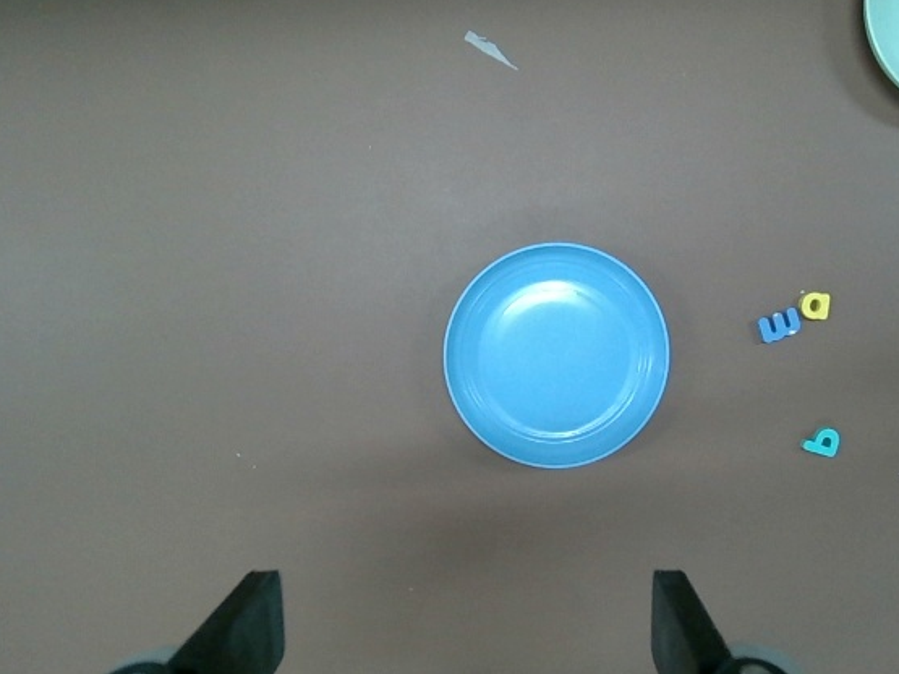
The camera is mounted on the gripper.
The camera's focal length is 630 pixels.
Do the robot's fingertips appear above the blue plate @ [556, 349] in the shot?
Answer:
no
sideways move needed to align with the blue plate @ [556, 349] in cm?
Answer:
right: 5 centimetres
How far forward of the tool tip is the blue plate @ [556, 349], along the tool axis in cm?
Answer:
approx. 40 centimetres
